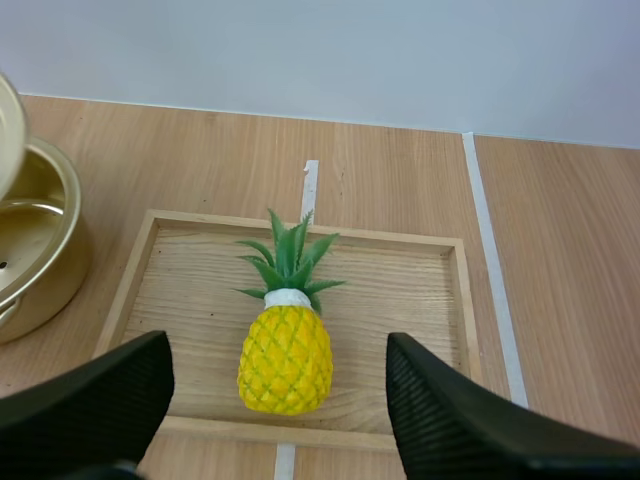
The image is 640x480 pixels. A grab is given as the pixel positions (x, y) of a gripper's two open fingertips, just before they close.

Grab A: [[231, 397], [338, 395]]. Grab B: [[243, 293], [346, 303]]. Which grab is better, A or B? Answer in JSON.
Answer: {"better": "B", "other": "off_balance"}

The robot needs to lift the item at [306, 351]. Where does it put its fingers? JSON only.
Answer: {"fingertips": [[240, 314], [336, 317]]}

